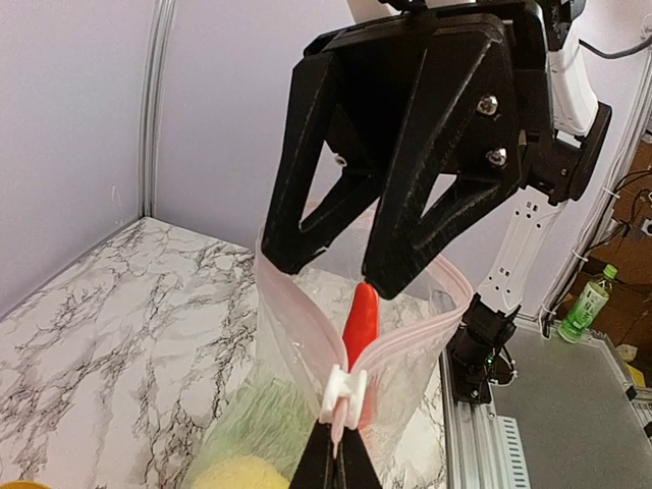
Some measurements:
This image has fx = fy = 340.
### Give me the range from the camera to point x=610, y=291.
0.613 meters

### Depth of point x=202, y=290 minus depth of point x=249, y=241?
-0.197 meters

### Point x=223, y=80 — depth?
0.623 meters

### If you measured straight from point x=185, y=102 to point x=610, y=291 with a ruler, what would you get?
1.049 meters

